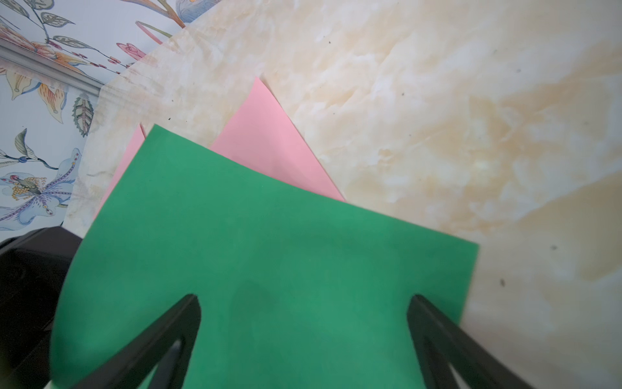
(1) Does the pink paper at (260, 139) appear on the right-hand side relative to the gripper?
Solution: no
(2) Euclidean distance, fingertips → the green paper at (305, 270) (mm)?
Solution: 32 millimetres away.
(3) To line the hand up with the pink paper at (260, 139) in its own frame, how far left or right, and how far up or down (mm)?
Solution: It's 37 millimetres left and 41 millimetres up.
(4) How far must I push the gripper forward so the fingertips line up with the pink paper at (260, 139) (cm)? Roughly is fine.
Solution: The pink paper at (260, 139) is 11 centimetres ahead.
